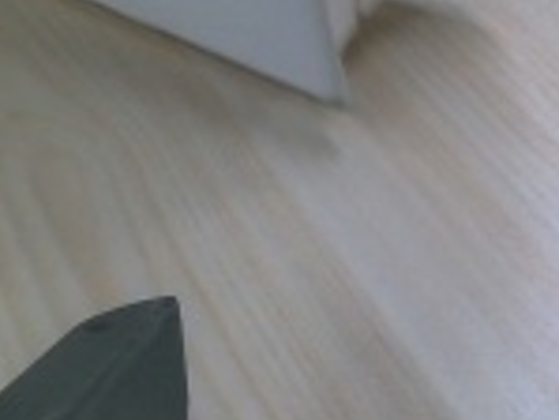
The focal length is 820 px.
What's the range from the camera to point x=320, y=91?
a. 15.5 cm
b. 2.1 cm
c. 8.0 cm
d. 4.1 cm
a
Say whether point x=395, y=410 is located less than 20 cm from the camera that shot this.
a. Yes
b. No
a
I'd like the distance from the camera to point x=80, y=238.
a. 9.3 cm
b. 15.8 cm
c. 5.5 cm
b
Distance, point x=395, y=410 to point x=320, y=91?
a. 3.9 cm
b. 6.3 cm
b
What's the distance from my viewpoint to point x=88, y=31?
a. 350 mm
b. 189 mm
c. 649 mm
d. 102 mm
b
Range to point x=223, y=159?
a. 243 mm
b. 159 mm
b
